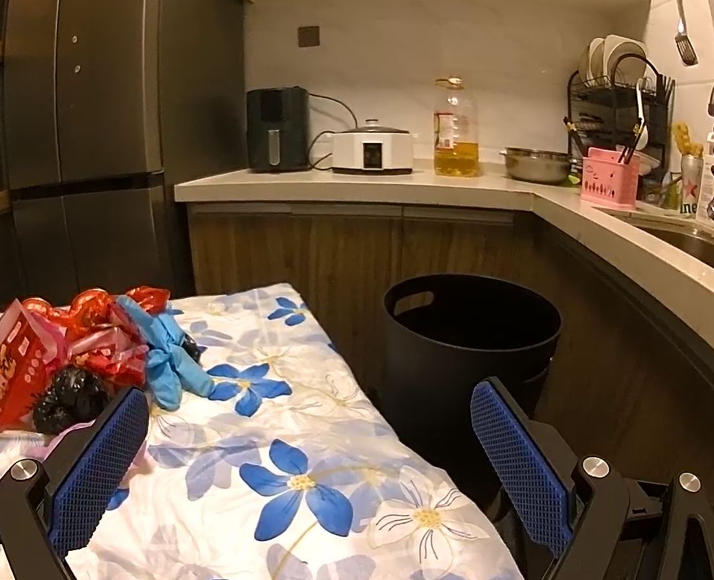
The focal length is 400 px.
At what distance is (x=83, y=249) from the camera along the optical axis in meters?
0.983

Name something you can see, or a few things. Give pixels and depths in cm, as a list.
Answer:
- black trash bin (471, 337): 57.3 cm
- kitchen counter (446, 187): 92.2 cm

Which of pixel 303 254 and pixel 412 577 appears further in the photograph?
pixel 303 254

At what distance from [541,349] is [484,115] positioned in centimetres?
124.6

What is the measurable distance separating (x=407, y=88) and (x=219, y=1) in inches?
30.29

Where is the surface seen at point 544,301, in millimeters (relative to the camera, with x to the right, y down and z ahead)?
(245, 17, 474)

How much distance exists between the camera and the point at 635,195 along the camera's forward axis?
77.4 cm

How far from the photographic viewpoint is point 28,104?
0.829 metres

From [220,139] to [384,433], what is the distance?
1.206 m

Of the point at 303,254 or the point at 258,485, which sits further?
the point at 303,254

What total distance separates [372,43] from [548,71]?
0.701 m

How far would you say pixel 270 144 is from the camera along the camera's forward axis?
47.53 inches

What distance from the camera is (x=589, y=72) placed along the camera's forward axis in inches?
40.13

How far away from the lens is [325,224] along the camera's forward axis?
1013mm

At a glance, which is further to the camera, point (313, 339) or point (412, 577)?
point (313, 339)

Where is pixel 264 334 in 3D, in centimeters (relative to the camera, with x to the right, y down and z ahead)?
(-13.0, 6.4, 54.8)

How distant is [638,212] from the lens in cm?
76.2

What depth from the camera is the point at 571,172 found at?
3.960ft
